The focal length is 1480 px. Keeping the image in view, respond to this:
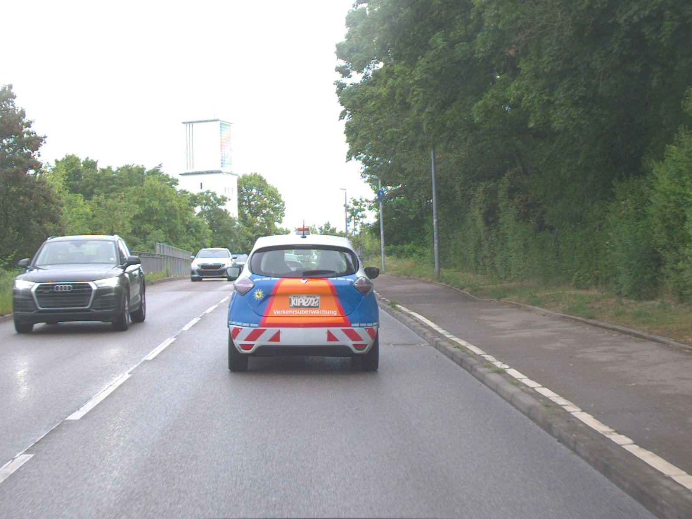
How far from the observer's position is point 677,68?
2724 cm

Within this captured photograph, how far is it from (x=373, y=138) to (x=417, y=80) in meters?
27.1

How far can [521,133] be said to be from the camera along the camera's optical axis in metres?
39.9

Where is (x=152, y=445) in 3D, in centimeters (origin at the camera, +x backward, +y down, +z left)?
(-1074, 134, 141)

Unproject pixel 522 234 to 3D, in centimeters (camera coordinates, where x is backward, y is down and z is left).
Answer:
(-4181, -69, -495)

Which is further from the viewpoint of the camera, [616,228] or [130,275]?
[616,228]

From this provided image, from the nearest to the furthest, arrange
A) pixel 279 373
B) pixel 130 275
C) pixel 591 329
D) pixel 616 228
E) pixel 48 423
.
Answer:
1. pixel 48 423
2. pixel 279 373
3. pixel 591 329
4. pixel 130 275
5. pixel 616 228

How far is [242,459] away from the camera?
33.0 ft

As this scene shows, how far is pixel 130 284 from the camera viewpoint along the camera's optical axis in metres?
25.2

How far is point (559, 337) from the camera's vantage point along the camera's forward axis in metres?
20.2

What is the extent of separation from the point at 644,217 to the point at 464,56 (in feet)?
27.3

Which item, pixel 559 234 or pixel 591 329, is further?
pixel 559 234

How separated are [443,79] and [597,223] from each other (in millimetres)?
4844

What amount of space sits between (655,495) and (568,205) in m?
28.6

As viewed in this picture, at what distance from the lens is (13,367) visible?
17676mm

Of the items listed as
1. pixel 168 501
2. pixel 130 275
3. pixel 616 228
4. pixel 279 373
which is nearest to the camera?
pixel 168 501

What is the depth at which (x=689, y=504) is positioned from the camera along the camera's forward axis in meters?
7.97

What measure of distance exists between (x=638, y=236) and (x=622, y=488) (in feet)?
59.0

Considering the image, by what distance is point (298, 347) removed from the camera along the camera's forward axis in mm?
15669

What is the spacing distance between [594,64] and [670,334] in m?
9.21

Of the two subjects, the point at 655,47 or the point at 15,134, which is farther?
the point at 15,134

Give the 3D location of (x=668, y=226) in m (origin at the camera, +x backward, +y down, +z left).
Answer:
(-25.59, -0.56, -5.55)

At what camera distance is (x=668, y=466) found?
30.1 ft
